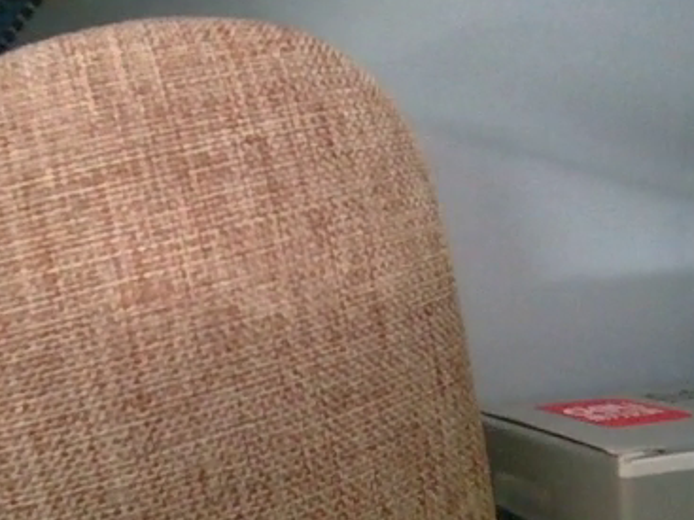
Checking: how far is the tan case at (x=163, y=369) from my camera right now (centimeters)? Roughly 7.1 centimeters from the viewpoint.
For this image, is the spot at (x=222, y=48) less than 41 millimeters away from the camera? no
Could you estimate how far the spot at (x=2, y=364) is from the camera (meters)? Looks like 0.067 meters.
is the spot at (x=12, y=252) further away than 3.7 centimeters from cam yes
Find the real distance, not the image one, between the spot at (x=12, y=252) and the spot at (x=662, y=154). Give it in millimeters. They're about 176 millimeters apart.
